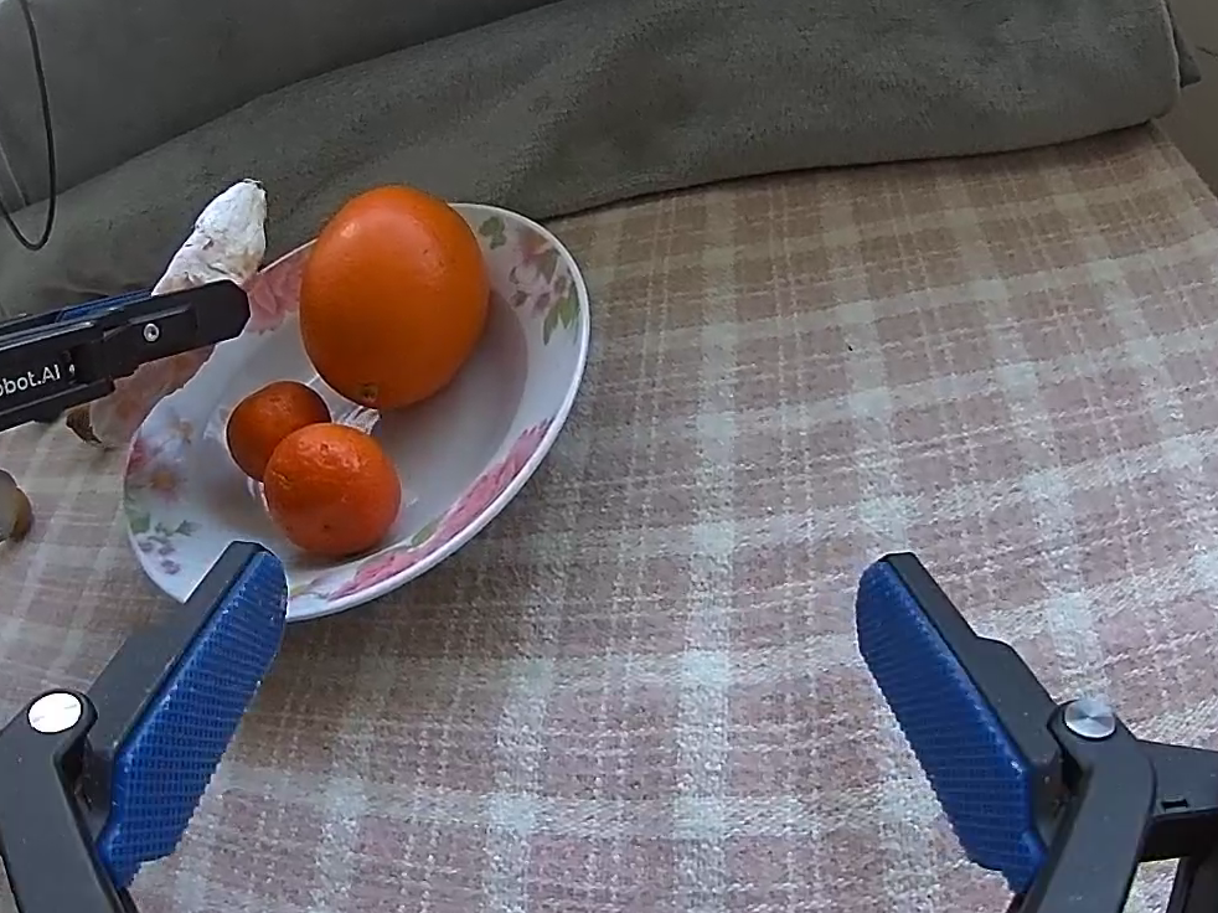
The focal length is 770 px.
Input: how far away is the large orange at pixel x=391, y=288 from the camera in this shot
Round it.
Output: 9 inches
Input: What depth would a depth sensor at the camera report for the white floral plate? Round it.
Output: 9 inches
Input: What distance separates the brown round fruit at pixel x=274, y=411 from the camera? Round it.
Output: 9 inches
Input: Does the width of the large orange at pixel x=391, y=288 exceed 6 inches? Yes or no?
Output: no
